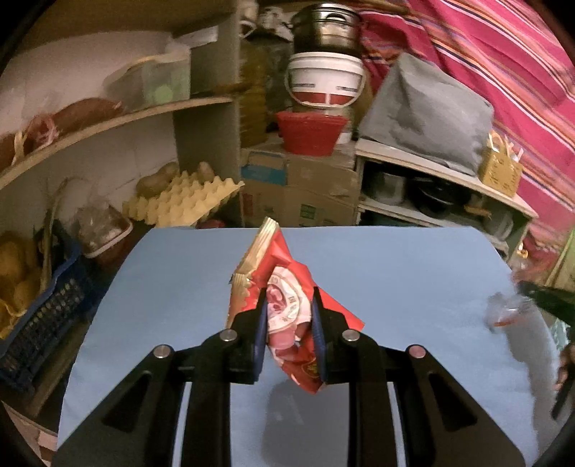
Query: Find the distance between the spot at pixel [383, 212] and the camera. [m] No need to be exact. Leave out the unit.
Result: 0.73
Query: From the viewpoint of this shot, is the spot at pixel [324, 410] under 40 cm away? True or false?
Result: True
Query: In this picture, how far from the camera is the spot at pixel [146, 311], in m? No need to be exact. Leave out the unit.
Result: 0.22
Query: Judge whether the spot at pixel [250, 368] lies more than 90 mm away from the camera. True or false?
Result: False
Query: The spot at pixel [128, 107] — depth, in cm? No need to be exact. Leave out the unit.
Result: 32
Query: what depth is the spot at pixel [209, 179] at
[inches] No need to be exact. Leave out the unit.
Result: 25
